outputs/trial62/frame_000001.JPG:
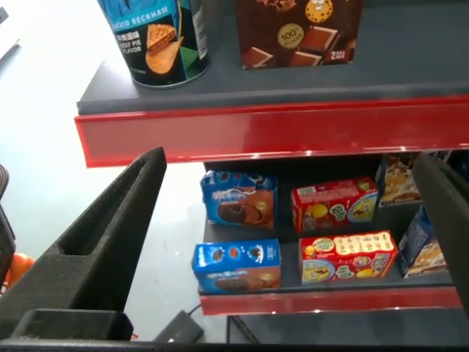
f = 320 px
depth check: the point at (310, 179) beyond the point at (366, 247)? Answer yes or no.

Yes

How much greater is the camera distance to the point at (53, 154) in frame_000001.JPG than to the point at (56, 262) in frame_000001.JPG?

That's about 152.1 cm.

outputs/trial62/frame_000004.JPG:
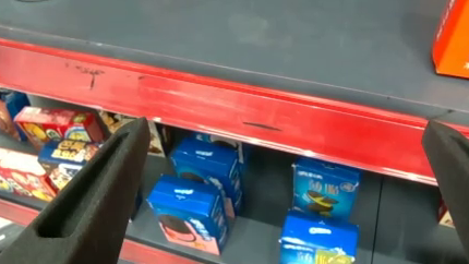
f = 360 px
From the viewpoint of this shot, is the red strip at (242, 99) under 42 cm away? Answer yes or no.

Yes

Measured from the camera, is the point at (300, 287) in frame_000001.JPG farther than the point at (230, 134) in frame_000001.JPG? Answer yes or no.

Yes

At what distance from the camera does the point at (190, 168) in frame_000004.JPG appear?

Estimated at 56.8 cm.

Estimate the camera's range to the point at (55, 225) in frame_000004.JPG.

Depth: 8.2 cm.

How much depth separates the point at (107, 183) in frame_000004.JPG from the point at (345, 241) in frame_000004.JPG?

Looks like 36.5 cm.

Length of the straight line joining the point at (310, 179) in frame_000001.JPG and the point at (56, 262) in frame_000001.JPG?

Looks like 59.4 cm.

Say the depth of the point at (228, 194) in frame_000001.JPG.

Maybe 59.4 cm.

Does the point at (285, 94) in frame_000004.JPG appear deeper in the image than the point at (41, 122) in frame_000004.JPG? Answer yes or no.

No

